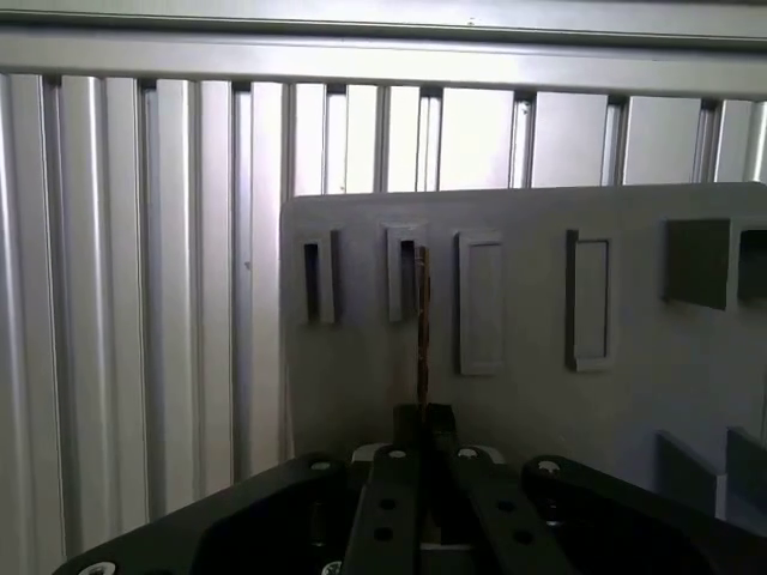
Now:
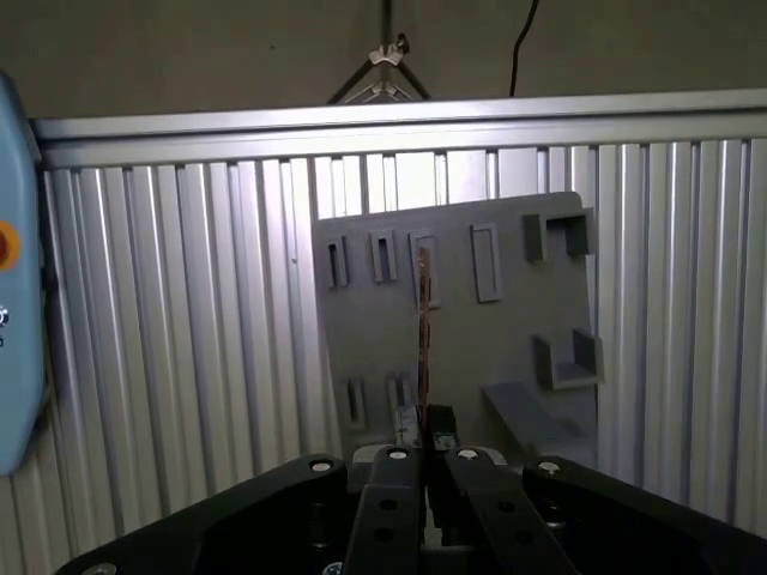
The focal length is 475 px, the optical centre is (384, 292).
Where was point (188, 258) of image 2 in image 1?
[61, 243]
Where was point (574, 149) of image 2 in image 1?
[766, 106]
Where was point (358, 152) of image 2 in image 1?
[377, 81]
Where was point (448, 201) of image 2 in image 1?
[531, 182]
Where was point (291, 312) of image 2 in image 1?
[235, 354]
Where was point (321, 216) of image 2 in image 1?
[300, 188]
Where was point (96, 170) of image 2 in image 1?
out of view
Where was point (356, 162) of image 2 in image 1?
[371, 97]
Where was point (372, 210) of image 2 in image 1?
[392, 185]
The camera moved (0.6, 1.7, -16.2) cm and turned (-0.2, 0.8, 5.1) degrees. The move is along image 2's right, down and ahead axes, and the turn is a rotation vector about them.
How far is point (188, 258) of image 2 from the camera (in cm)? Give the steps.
Same point in image 1: (61, 243)
Lens distortion: small
Corrected for the turn = (61, 243) rotated by (0.2, -0.8, -5.1) degrees = (48, 270)
Parallax in x = 48 − 188 = -140 px
Pixels from centre = 48 − 384 = -336 px
Depth = (focal length × move right − pixels from centre × move ahead) / parallax = (475 × 0.6 − (-336) × (-16.2)) / (-140) = (285 − 5443.2) / (-140) = -5158.2 / (-140) = 36.8 cm
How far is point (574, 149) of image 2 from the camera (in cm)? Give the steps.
Same point in image 1: (766, 106)
Lens distortion: small
Corrected for the turn = (766, 106) rotated by (0.2, -0.8, -5.1) degrees = (738, 73)
Parallax in x = 738 − 574 = 164 px
Pixels from centre = 738 − 384 = 354 px
Depth = (focal length × move right − pixels from centre × move ahead) / parallax = (475 × 0.6 − 354 × (-16.2)) / 164 = (285 − (-5734.8)) / 164 = 6019.8 / 164 = 36.7 cm
